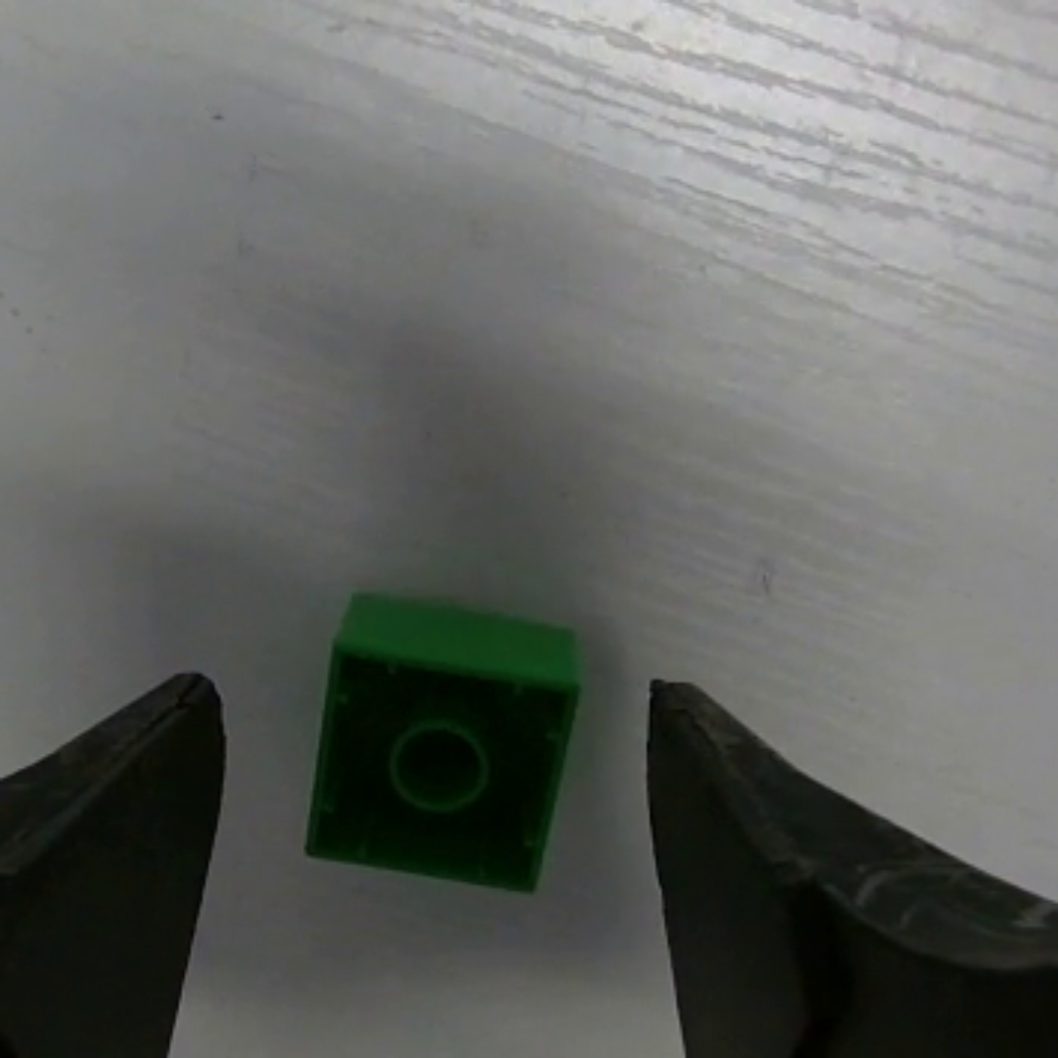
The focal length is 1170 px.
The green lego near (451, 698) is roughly 31mm across.
